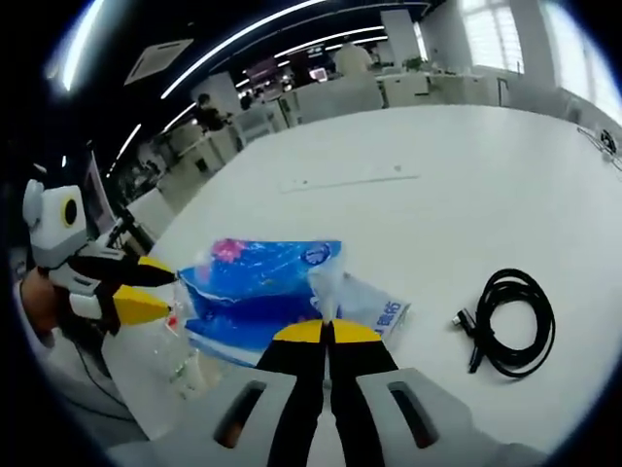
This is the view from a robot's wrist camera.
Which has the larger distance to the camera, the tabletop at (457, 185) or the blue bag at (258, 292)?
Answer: the tabletop
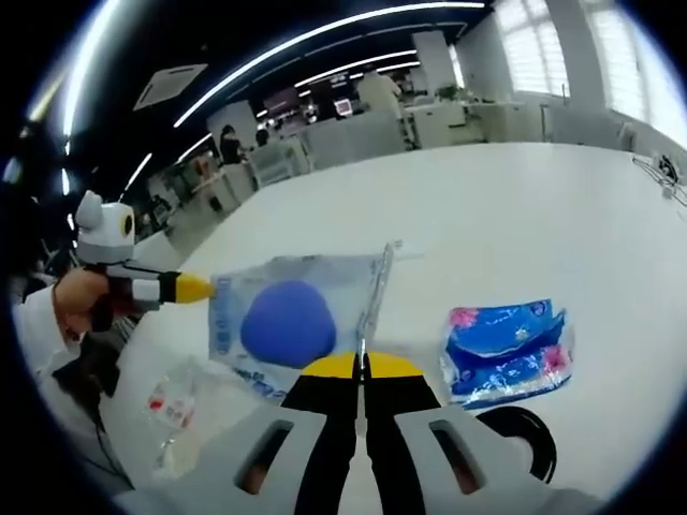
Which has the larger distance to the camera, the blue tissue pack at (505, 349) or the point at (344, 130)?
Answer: the point at (344, 130)
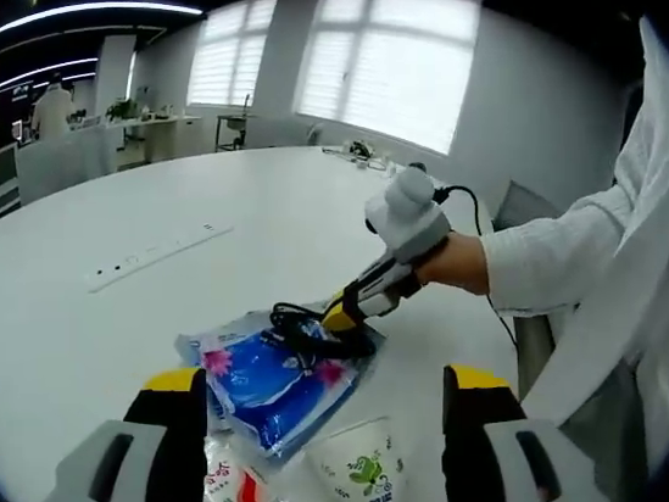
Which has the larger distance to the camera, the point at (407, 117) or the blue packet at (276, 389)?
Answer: the point at (407, 117)
